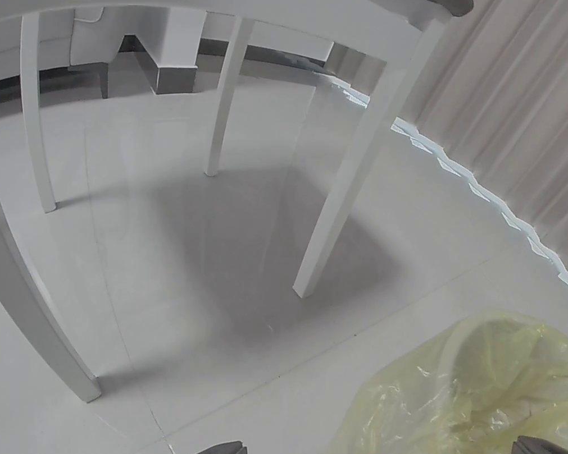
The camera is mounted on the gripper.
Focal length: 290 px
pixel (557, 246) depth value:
0.929 m.
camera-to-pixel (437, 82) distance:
1.391 m.
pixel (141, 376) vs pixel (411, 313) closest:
Pixel (141, 376).
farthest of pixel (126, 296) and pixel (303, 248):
Pixel (303, 248).
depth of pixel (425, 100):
1.462 m.
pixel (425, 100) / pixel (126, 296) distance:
1.642 m.
